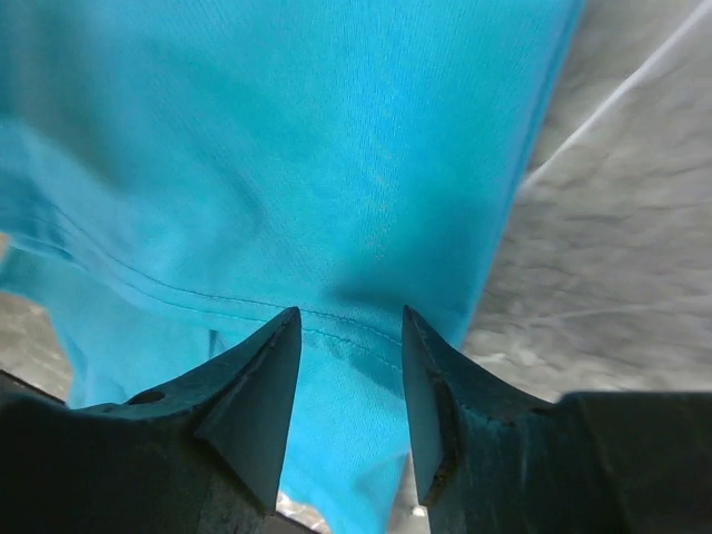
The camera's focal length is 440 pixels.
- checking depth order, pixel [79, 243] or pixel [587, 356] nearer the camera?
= pixel [587, 356]
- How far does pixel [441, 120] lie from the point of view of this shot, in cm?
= 11.8
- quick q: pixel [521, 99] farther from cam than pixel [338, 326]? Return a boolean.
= false
